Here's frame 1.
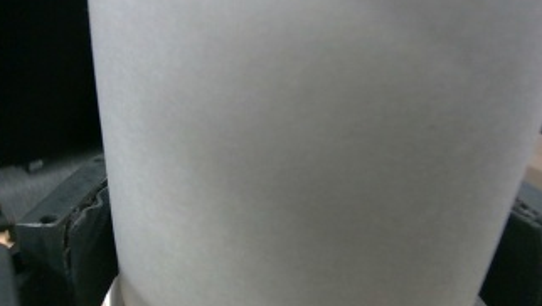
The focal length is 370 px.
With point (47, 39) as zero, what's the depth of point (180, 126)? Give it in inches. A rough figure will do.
-42
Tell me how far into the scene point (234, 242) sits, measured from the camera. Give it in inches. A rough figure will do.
2
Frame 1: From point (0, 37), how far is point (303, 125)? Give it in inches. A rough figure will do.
54
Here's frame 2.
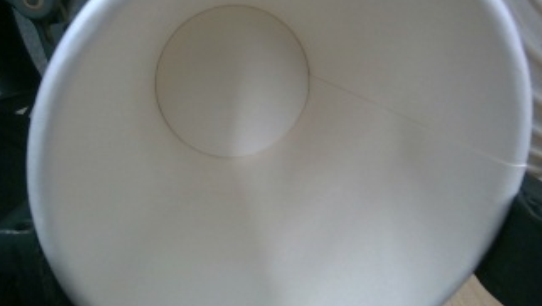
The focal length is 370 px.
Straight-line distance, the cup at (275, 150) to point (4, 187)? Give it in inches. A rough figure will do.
8
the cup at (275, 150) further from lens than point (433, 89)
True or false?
True
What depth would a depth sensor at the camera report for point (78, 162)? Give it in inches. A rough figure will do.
2
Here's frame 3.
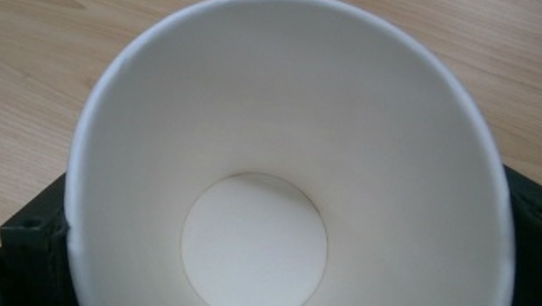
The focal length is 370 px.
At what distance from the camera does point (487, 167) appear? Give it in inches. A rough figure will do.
3
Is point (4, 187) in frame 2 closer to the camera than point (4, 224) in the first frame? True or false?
True
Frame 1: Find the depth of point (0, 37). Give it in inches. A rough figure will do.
42
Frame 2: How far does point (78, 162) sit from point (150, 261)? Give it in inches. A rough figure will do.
1
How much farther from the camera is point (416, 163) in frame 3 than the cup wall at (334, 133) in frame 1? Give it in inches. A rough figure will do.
2
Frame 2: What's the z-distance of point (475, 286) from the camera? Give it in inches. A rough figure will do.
8
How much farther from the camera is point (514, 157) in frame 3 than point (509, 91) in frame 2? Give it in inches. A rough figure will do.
6
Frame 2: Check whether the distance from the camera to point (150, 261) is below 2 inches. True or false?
False
